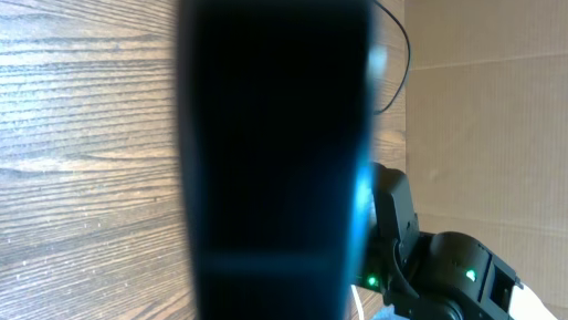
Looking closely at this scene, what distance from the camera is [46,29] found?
0.941ft

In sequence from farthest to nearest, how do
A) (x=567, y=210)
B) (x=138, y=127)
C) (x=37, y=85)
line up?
(x=567, y=210) → (x=138, y=127) → (x=37, y=85)

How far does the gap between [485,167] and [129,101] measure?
2.756 ft

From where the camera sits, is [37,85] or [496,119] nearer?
[37,85]

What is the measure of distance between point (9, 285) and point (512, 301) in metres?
0.41

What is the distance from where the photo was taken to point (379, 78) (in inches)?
32.93

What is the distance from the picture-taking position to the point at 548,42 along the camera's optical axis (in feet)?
2.59

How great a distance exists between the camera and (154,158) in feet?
1.22

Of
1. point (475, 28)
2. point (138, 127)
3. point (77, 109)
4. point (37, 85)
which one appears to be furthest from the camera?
point (475, 28)

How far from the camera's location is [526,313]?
311 millimetres

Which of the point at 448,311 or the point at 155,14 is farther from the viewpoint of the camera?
the point at 155,14

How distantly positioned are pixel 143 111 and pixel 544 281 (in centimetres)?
94.0

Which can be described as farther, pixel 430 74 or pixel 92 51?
pixel 430 74

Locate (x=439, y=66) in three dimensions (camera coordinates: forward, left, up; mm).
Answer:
(926, -395, 237)

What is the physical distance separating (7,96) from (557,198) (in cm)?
98.7

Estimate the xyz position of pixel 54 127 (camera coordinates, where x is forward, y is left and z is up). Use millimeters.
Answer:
(295, 196, 27)

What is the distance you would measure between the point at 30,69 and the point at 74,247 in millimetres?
156

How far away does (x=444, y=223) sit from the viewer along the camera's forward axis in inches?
37.78

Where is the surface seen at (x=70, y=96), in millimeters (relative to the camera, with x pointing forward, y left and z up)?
(304, 188, 55)

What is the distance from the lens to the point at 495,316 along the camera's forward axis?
0.29m

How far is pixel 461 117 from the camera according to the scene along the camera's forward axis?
0.91 m

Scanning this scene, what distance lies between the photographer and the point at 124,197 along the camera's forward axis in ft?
1.14

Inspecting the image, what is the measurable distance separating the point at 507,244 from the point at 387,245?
728 millimetres
